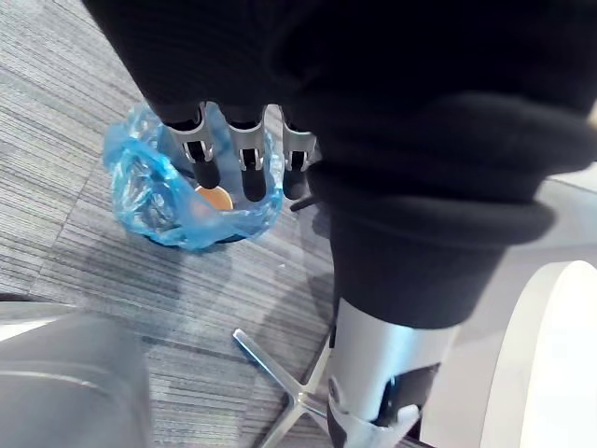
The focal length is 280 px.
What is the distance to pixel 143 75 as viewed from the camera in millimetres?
76

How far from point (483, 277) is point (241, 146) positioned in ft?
0.42

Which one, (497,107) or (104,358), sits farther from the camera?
(104,358)

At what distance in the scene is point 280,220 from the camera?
0.70 m

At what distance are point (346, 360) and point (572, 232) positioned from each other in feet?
2.40

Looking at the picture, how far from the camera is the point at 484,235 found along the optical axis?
54 mm

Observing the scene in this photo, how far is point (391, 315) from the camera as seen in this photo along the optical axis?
6.7 centimetres

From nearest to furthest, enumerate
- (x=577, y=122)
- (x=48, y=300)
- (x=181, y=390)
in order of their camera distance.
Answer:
(x=577, y=122), (x=48, y=300), (x=181, y=390)

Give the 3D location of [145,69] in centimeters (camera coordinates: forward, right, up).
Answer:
(7.3, -4.1, 4.2)

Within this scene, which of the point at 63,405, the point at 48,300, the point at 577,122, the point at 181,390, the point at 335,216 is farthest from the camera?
the point at 181,390

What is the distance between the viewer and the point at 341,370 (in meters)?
0.08

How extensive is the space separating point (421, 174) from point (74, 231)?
57.3 cm

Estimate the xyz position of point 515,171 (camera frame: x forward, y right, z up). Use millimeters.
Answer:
(50, 37, 11)

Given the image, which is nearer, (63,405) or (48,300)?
(63,405)

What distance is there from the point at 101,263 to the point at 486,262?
57.1 centimetres

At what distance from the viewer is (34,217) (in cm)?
43.5

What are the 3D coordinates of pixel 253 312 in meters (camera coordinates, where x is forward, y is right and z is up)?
(0.631, -0.118, -0.178)

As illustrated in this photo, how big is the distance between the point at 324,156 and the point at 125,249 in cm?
54.5

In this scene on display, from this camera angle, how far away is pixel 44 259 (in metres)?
0.44

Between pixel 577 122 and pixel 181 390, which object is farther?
pixel 181 390

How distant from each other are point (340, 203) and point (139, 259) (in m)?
0.55

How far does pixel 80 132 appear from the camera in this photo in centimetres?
48.1

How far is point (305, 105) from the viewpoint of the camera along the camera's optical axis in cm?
6.2
